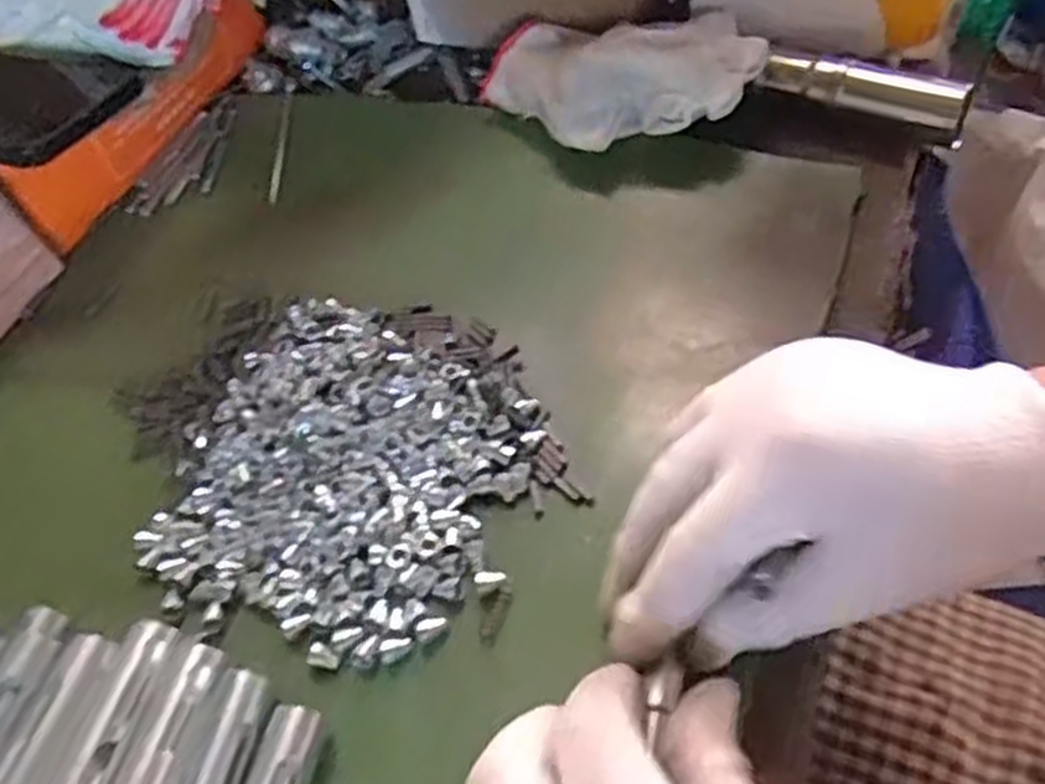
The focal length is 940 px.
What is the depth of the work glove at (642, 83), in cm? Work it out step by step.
Edge pixels: (482, 92), (759, 74)
Physical size ≈ 13.2 cm
Size in pixels = √((759 - 482)² + (92 - 74)²) = 278 px
Distance = focal length · physical size / size in pixels = 940 · 13.2 / 278 = 44.6 cm
